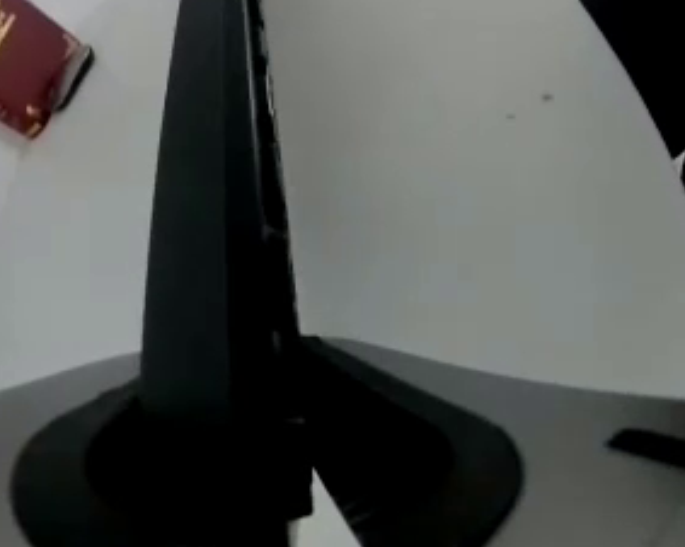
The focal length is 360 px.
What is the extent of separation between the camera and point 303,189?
193 millimetres

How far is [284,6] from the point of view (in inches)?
9.03

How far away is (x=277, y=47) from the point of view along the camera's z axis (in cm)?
22.1

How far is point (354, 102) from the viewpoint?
0.629 feet

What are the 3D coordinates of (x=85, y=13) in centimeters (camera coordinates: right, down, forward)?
(-45.5, -45.2, 43.3)

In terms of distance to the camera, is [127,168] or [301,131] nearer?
[301,131]

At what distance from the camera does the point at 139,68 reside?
0.956 feet

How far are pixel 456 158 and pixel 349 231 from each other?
0.061 meters

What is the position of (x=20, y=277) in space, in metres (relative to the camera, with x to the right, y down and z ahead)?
(-0.321, 0.027, 0.293)

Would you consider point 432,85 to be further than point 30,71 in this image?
No

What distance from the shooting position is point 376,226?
17.6 cm

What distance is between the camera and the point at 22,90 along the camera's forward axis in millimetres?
315

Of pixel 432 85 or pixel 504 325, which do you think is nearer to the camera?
pixel 504 325

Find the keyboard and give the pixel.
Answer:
(211, 134)

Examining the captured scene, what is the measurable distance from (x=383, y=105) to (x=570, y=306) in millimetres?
129

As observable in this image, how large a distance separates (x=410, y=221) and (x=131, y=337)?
7.29 inches

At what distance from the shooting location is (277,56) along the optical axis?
220 mm

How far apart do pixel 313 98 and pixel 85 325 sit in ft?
0.766
